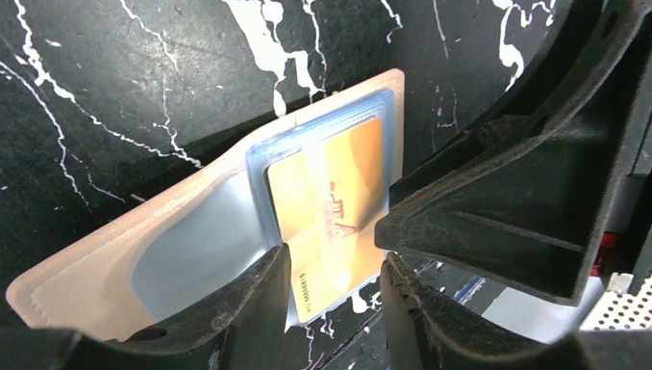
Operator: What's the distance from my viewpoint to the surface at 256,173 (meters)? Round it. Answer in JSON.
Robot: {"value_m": 0.16}
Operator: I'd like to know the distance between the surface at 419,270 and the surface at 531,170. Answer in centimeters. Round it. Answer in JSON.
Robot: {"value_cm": 14}
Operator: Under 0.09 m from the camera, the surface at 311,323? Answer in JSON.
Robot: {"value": false}
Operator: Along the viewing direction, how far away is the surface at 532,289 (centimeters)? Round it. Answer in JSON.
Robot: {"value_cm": 15}
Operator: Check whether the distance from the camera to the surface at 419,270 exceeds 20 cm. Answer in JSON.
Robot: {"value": true}
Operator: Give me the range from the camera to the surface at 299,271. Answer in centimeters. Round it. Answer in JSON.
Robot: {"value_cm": 18}
